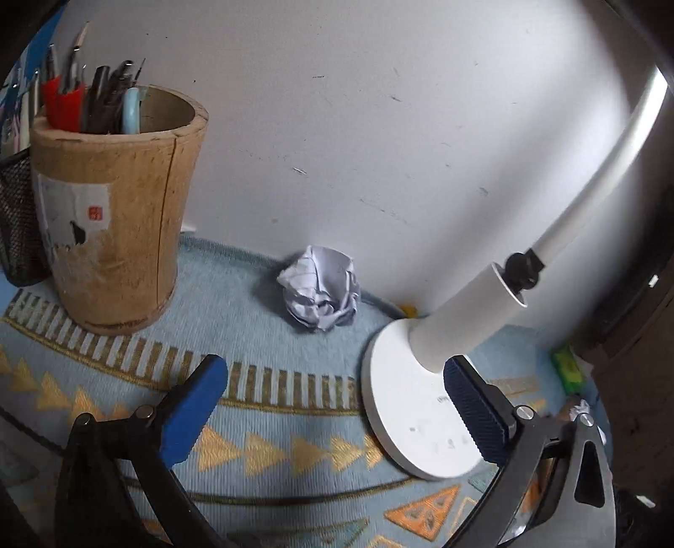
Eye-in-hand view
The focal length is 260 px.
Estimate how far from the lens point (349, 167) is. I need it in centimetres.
Approx. 17.7 cm
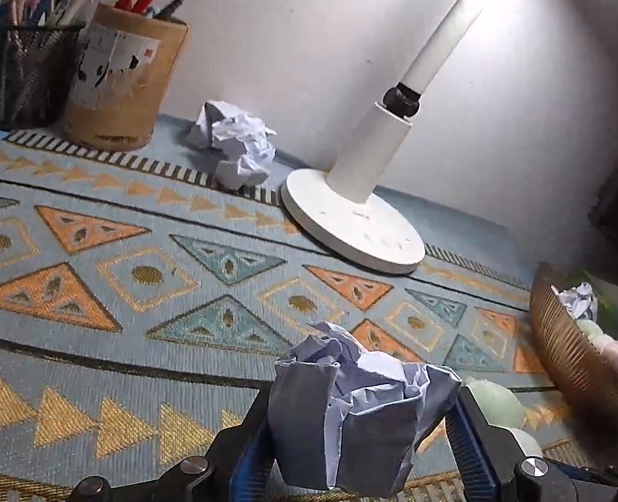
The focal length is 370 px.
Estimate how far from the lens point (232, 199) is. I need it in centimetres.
Approx. 30.8 cm
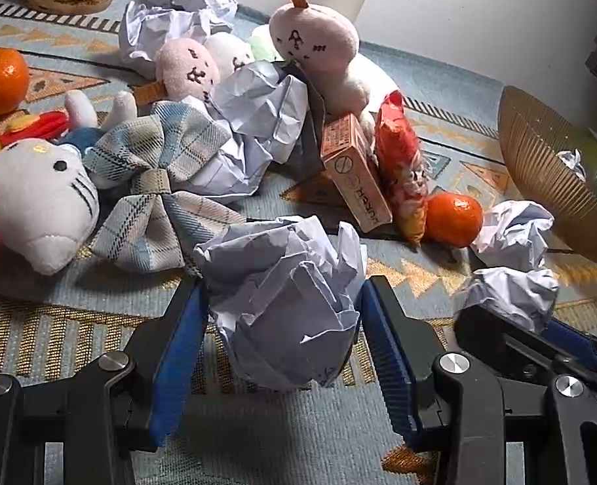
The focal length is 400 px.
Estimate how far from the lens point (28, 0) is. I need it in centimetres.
Approx. 24.2 cm
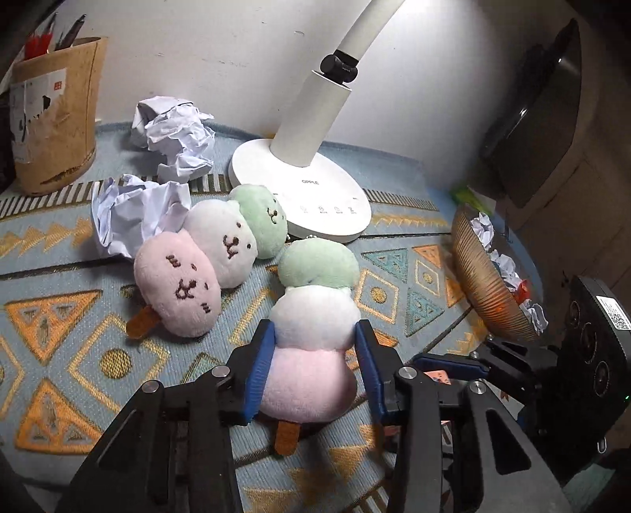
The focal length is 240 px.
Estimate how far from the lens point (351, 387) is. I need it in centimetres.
Approx. 10.3 cm
